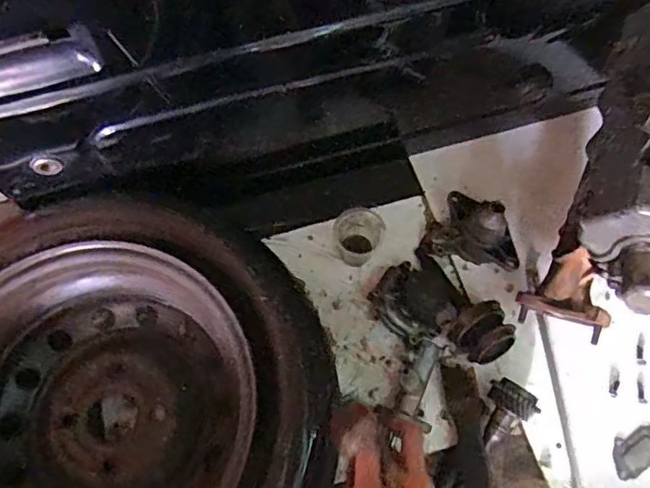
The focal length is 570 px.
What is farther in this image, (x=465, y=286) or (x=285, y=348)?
(x=465, y=286)

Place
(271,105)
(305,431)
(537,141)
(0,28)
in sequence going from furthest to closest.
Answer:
(537,141)
(271,105)
(305,431)
(0,28)

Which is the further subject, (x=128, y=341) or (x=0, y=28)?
(x=128, y=341)

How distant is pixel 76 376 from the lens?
713mm

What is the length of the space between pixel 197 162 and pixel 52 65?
9.38 inches

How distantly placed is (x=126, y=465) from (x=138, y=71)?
46.0cm

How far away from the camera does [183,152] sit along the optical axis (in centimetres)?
73.3

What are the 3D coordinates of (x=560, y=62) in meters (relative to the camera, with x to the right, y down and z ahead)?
(0.312, -0.240, 0.749)

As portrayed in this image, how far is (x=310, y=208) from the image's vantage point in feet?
2.851

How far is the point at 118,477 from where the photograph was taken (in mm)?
677

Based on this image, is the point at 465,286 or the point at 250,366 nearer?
the point at 250,366

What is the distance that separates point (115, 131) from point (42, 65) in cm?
11.1

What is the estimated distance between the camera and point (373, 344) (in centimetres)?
79.2

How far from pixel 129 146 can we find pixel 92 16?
7.71 inches

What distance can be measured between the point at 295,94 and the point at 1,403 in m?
0.548

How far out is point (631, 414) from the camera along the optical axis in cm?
74.5

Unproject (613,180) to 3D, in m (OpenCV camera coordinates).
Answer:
(0.290, -0.064, 0.569)

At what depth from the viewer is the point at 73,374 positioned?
715 mm

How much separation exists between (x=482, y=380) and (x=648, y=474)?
23.0 centimetres

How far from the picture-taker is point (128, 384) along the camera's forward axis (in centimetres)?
71.7

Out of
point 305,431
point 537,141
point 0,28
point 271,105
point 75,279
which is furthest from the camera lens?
point 537,141

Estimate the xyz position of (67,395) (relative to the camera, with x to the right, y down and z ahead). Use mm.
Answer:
(-319, 188, 702)

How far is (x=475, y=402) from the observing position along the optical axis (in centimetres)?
72.9
